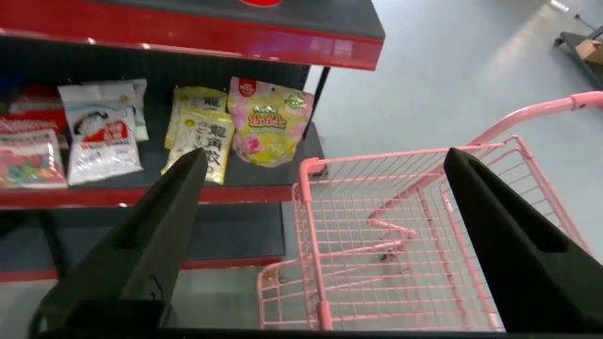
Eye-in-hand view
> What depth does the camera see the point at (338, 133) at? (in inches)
About 60.9 in.
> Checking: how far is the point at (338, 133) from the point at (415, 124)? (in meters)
About 0.450 m.
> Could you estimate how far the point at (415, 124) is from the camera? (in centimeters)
About 166.9 cm.
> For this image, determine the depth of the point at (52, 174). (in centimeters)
About 61.4 cm.
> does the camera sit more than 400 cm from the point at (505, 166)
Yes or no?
No.
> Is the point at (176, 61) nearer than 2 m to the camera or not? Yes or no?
Yes.
